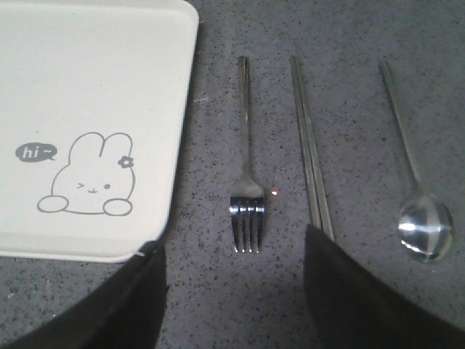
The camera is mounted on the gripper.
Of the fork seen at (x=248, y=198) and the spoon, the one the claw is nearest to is the fork.
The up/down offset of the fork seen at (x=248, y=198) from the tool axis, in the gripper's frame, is 0.040 m down.
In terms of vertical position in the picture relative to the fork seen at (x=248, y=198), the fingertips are further down.
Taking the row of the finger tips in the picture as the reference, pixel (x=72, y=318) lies below it.
